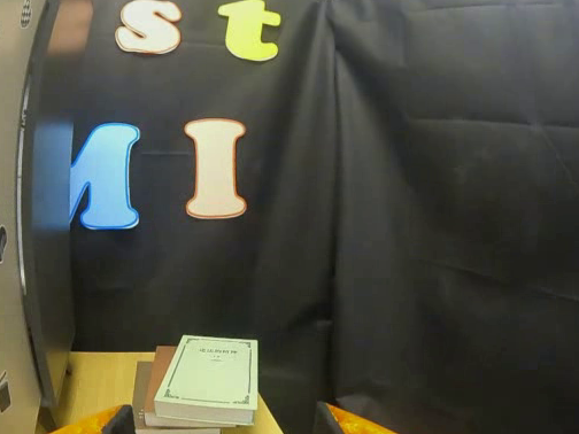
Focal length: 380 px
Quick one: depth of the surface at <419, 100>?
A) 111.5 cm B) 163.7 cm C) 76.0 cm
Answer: C
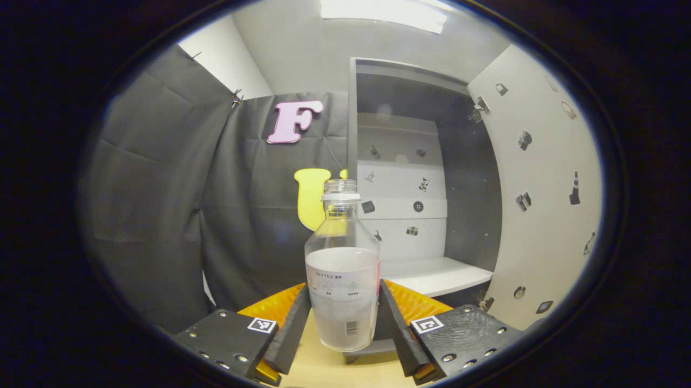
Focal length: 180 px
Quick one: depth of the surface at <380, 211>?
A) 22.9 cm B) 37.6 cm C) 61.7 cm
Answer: C
